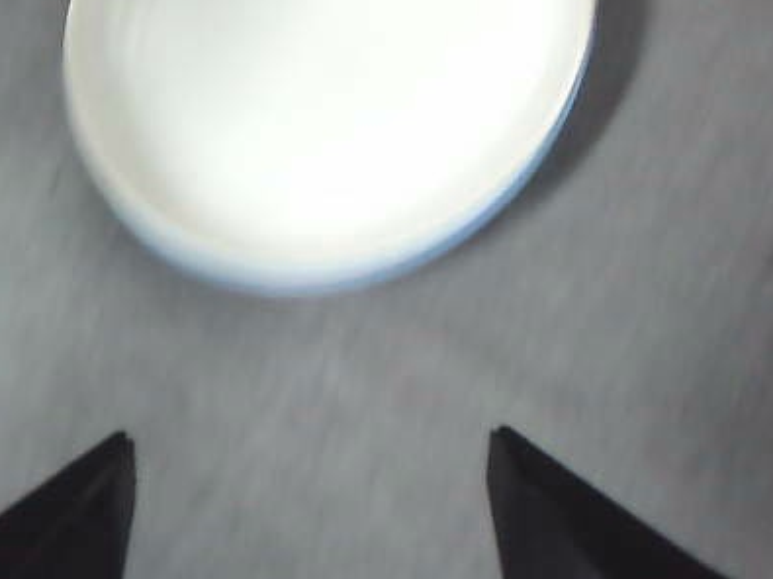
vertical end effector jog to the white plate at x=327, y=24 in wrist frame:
29 mm up
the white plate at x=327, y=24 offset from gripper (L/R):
8 mm to the right
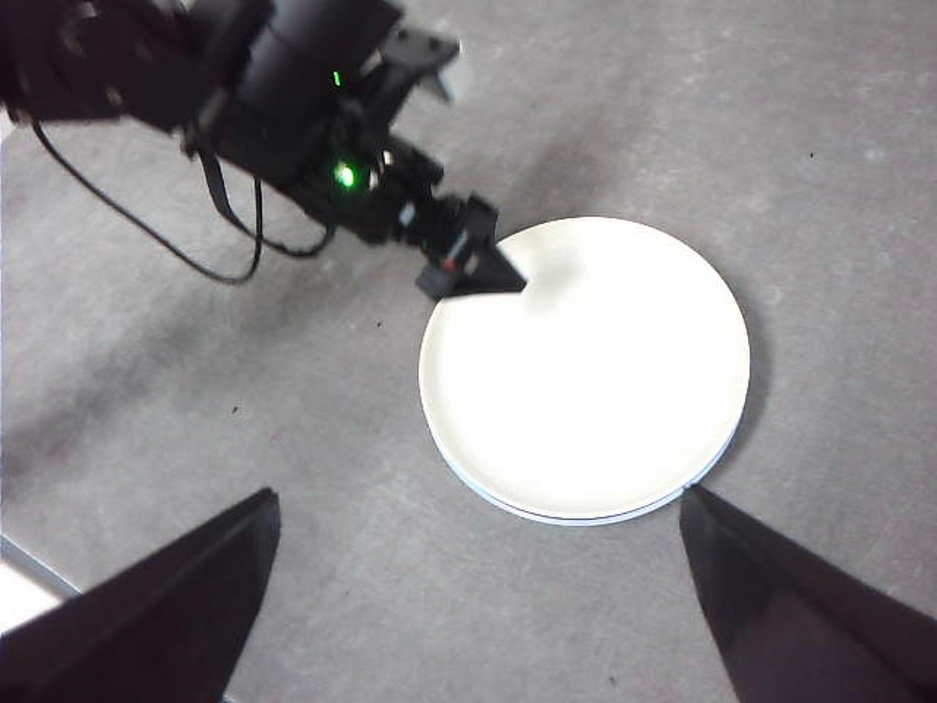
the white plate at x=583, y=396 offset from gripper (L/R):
66 mm to the right
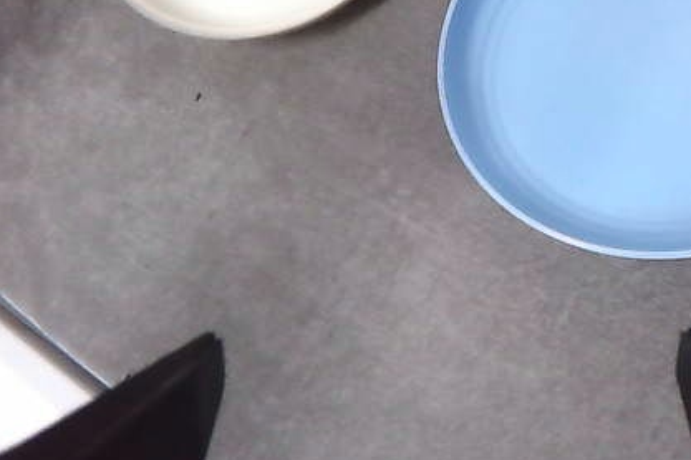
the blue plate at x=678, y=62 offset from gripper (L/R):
103 mm to the right
